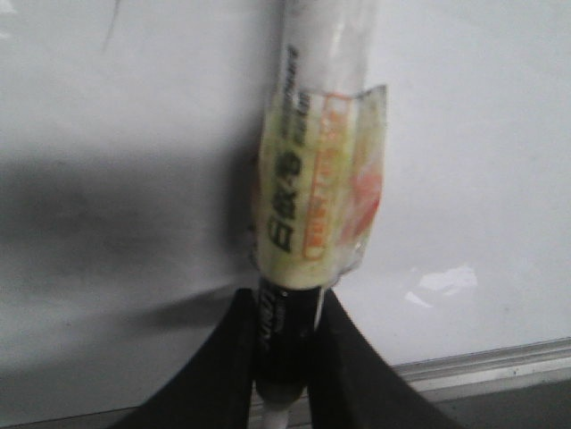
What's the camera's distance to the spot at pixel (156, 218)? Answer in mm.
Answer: About 111 millimetres
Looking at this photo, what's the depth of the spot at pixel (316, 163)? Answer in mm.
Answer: About 75 millimetres
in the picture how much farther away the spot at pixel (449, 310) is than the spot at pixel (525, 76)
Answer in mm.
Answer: About 40 millimetres
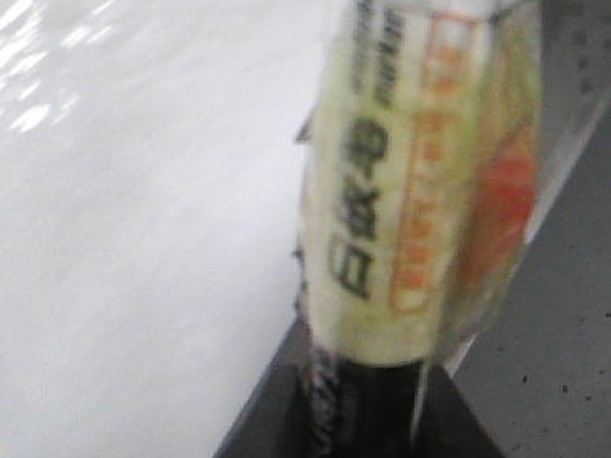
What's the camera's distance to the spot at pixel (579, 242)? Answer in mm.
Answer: About 1007 millimetres
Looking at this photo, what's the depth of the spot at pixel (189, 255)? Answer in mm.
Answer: About 219 millimetres
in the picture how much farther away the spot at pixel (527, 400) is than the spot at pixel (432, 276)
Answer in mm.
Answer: About 901 millimetres
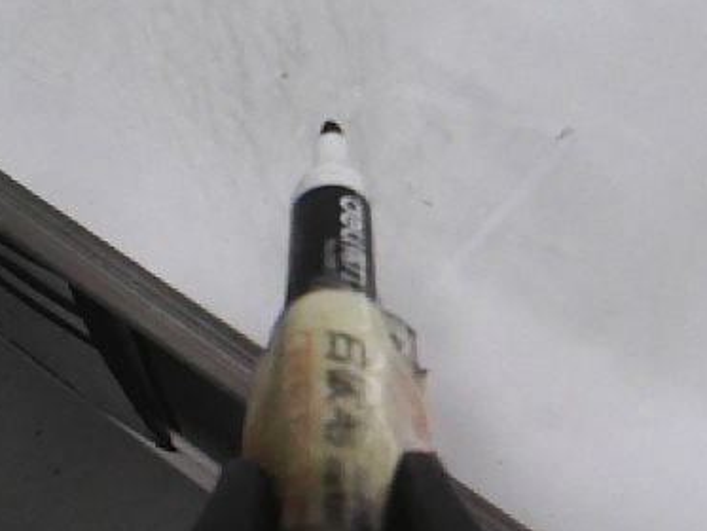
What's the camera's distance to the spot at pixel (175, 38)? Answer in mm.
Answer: About 285 millimetres
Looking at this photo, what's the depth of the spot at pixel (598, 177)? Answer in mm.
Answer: About 231 millimetres
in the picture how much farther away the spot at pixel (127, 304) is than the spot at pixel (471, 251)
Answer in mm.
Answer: About 61 millimetres
